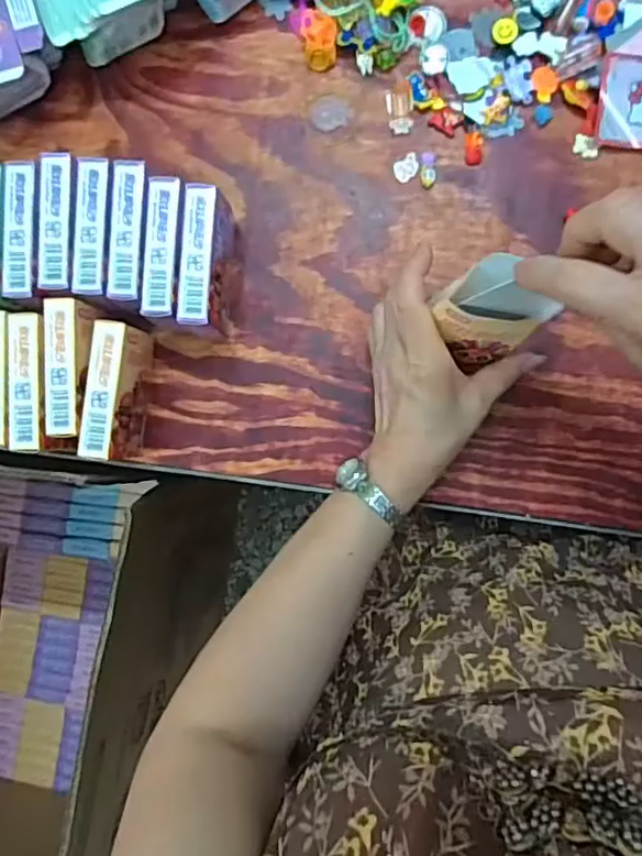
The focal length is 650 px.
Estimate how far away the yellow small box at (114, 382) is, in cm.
46.2
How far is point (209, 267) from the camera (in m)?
0.445
